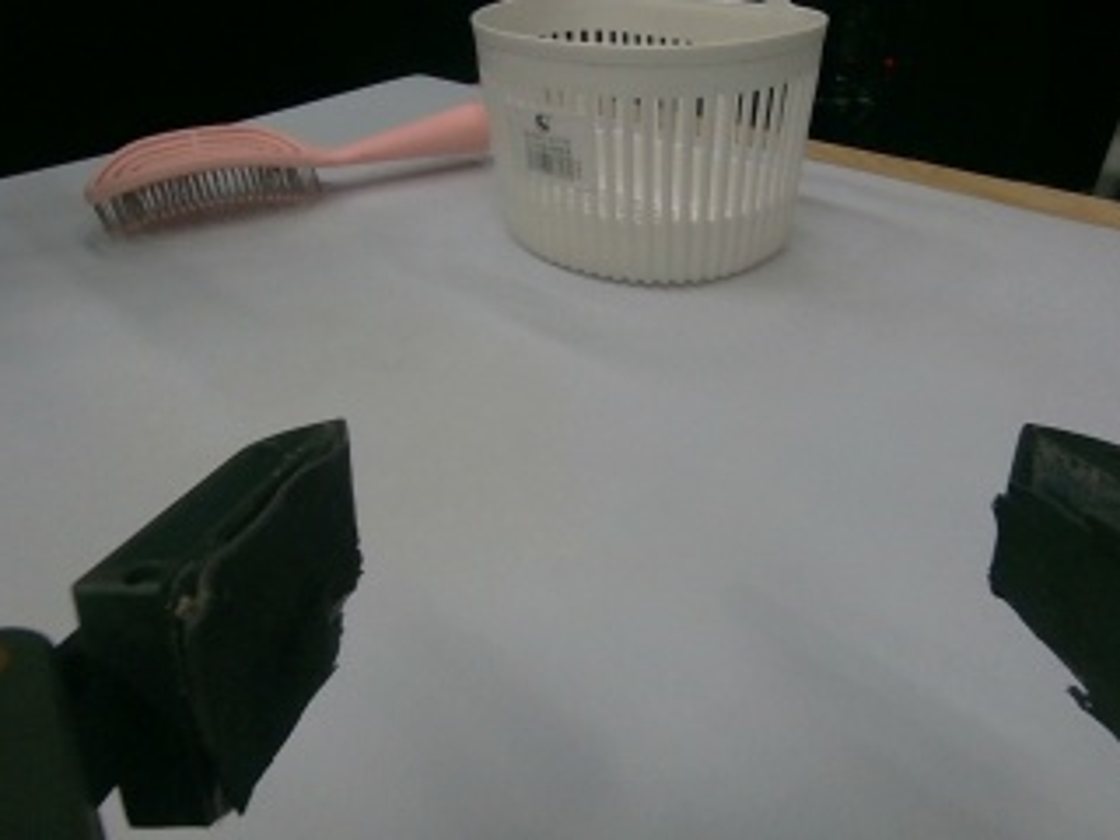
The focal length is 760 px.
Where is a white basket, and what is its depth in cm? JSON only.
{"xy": [645, 92], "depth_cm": 28.7}
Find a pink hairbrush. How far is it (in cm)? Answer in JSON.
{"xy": [187, 173], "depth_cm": 41.3}
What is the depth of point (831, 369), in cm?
28.8
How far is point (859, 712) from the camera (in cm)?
17.5
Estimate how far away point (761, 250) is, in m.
0.347
